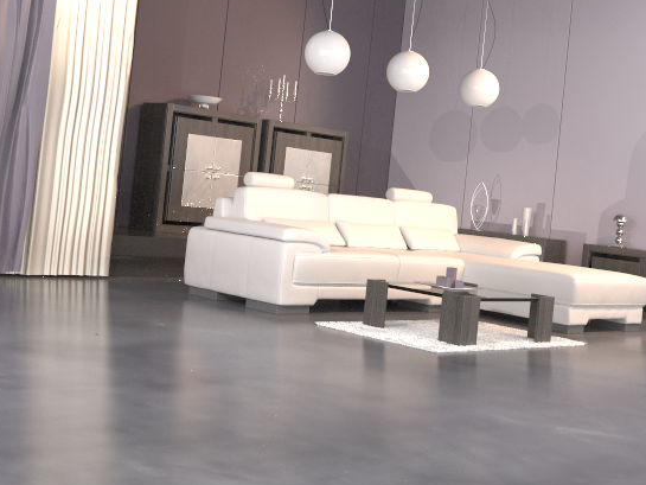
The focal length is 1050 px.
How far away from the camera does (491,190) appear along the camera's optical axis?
34.2ft

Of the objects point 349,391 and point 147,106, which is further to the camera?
point 147,106

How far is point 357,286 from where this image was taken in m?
6.89

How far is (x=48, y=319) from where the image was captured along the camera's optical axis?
203 inches

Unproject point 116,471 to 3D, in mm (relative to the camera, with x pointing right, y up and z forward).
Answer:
(-529, -585, 2705)

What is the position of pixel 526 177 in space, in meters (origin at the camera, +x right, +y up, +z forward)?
(1.93, 0.63, 10.15)

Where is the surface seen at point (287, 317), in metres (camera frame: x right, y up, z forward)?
(-0.22, -0.44, 6.34)

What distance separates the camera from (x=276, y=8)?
9.89 meters

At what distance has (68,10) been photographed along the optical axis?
6929 mm

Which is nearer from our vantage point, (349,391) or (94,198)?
(349,391)

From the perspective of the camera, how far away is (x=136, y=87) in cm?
882

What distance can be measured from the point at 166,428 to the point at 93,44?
4.48m

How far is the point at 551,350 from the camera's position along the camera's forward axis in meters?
6.18

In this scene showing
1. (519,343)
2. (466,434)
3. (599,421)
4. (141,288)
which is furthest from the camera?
(141,288)

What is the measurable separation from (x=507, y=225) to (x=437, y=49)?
203cm

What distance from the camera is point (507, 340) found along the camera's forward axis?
20.6ft

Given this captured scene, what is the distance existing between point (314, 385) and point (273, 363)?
46 centimetres

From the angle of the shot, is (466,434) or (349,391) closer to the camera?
(466,434)

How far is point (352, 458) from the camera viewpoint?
314 cm

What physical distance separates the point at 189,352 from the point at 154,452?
68.1 inches

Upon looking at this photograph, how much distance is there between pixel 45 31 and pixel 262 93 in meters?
3.44

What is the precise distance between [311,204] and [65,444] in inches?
183

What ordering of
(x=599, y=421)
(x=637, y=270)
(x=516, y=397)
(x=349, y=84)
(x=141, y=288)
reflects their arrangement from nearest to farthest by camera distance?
(x=599, y=421) → (x=516, y=397) → (x=141, y=288) → (x=637, y=270) → (x=349, y=84)
